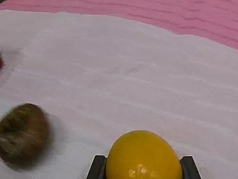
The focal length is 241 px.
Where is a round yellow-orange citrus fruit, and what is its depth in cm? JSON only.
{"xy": [144, 172], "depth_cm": 9.6}
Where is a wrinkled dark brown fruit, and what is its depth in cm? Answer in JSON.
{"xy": [21, 135], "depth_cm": 13.0}
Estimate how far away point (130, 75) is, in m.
0.188
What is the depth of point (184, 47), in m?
0.210
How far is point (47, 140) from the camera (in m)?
0.151
